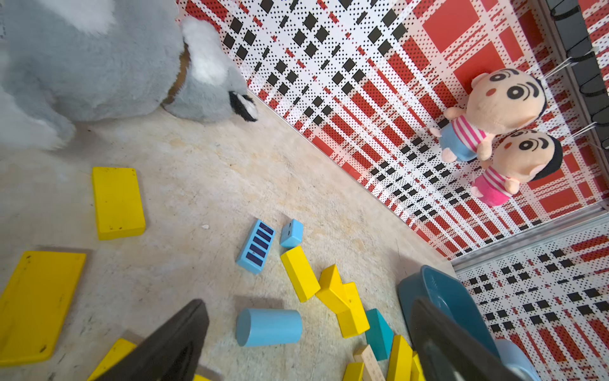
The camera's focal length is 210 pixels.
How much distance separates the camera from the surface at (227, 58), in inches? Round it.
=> About 11 in
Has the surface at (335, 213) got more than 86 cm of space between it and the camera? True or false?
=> False
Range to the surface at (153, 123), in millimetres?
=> About 265 mm
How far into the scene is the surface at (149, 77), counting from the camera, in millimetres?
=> About 204 mm
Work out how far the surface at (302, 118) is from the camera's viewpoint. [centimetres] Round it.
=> About 56 cm
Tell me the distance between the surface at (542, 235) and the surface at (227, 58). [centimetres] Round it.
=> About 98 cm
